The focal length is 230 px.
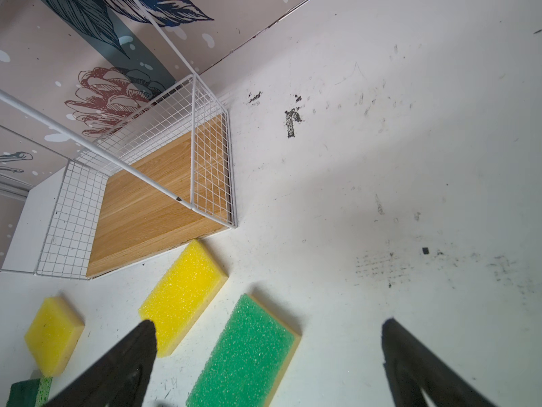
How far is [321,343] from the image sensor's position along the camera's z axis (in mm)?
213

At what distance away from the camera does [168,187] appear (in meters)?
0.370

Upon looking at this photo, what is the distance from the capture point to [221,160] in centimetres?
33.7

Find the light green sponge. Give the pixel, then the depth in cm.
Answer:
(247, 352), 22.0 cm

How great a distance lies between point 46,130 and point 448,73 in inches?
32.60

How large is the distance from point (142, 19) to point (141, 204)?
323 mm

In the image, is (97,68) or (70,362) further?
(97,68)

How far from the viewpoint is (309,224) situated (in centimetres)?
25.7

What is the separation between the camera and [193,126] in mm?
275

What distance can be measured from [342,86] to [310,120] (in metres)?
0.058

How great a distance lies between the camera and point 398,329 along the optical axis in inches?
3.40

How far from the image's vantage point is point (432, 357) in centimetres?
7.4

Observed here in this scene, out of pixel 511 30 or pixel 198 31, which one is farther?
pixel 198 31

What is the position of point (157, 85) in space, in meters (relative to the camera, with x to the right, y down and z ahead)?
(-0.260, -0.252, 0.519)

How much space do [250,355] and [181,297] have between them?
0.111 m

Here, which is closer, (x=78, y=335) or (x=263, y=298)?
(x=263, y=298)

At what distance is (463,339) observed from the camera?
0.570 feet

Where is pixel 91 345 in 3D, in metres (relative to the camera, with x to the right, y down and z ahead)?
(-0.273, 0.202, 0.347)
